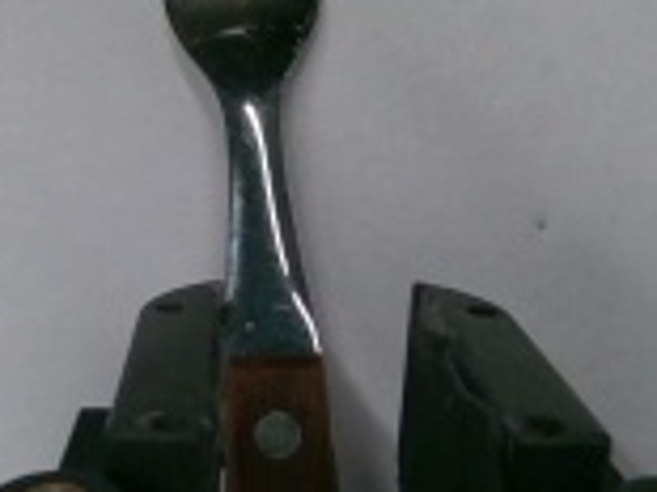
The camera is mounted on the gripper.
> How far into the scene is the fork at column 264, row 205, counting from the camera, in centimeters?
12.9 cm
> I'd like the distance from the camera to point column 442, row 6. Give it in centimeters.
14.4 cm
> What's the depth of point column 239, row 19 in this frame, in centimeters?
14.0 cm
